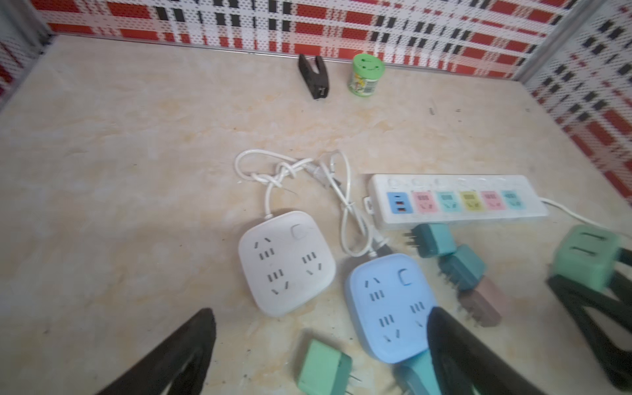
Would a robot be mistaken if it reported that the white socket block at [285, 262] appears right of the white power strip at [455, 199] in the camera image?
yes

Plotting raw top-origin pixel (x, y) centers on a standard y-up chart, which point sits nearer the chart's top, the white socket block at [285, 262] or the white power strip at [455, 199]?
the white socket block

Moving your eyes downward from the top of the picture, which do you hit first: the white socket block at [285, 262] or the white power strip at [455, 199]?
the white power strip

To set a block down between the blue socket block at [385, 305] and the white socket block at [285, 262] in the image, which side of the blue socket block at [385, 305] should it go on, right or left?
left

